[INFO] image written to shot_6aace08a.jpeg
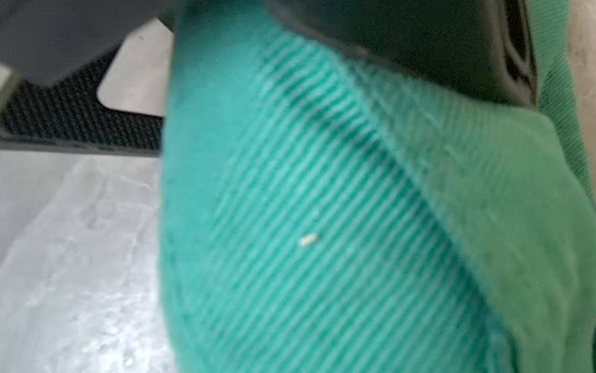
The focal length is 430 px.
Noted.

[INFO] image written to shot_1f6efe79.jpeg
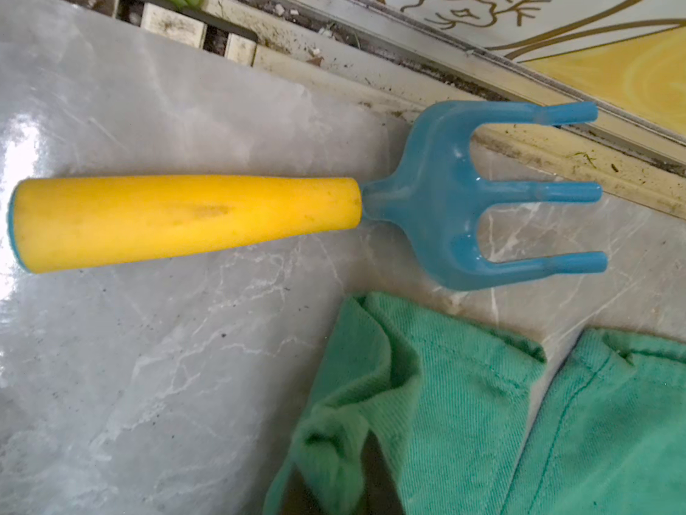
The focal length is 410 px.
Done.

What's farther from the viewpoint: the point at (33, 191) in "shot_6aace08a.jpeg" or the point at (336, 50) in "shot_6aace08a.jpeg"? the point at (33, 191) in "shot_6aace08a.jpeg"
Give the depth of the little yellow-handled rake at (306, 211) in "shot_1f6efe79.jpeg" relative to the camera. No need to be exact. 132 mm
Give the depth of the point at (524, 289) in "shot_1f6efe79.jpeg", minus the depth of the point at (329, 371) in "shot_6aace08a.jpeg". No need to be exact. 140 mm
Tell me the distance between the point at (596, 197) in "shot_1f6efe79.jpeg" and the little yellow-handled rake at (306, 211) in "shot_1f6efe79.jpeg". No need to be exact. 133 mm
